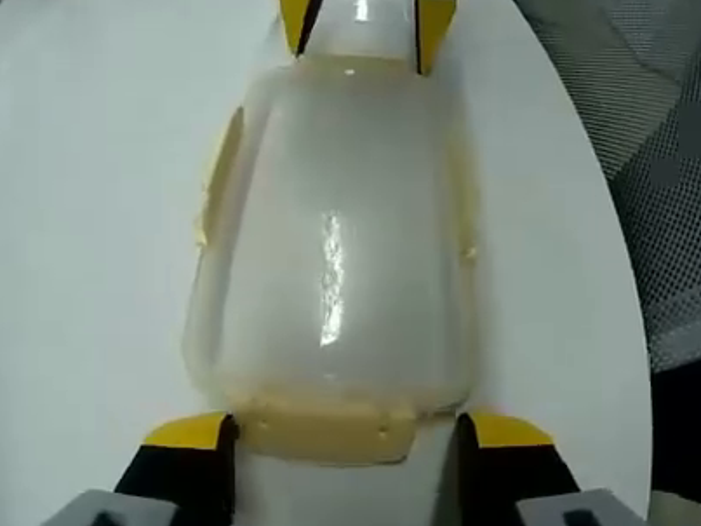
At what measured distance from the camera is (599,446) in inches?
4.39

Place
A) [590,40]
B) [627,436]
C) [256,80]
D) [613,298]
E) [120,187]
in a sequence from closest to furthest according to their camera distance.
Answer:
[627,436] < [613,298] < [120,187] < [256,80] < [590,40]

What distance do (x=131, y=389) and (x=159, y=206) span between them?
0.284 ft

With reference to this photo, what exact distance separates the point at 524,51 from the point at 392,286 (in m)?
0.210

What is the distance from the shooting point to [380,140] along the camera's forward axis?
17.5 centimetres

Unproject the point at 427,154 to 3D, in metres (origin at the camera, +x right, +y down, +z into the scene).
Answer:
(0.037, -0.053, 0.171)

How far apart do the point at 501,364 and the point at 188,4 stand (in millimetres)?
372

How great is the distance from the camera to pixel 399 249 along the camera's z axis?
0.491ft

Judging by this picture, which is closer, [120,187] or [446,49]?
[120,187]

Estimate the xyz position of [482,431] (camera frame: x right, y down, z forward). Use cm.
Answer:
(3.8, 5.0, 9.6)

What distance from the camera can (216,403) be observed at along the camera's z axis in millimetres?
125

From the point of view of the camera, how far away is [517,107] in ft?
0.615

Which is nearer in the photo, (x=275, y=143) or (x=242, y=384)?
(x=242, y=384)

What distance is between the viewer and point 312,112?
18.3 centimetres

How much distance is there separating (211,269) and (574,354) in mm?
156

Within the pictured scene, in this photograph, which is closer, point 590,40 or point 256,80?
point 256,80

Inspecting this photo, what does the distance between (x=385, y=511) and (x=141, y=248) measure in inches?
5.90

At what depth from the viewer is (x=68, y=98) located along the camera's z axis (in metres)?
0.209

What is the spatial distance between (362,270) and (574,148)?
0.142 metres

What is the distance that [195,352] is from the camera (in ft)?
0.437

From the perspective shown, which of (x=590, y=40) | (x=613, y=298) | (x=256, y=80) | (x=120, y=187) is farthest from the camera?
(x=590, y=40)

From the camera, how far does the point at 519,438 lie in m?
0.089

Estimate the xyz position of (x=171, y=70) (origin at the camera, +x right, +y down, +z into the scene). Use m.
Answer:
(-0.126, -0.131, 0.208)
